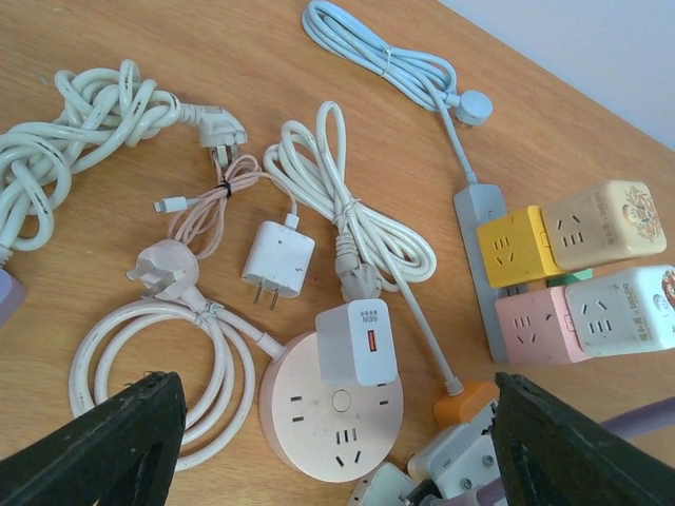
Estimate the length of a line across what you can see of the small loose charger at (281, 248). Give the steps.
Actual size ≈ 6.0 cm
Opposite edges: (268, 289), (293, 214)
Size in the image = √((293 − 268)² + (289 − 214)²) = 79 px
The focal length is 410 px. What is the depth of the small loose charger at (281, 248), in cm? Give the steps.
Distance = focal length × actual size ÷ size in the image = 410 × 6.0 ÷ 79 = 31.1 cm
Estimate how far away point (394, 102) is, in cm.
42.1
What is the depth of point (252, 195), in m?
0.323
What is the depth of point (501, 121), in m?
0.493
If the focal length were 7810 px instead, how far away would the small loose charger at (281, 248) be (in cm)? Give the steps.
Distance = focal length × actual size ÷ size in the image = 7810 × 6.0 ÷ 79 = 593.2 cm
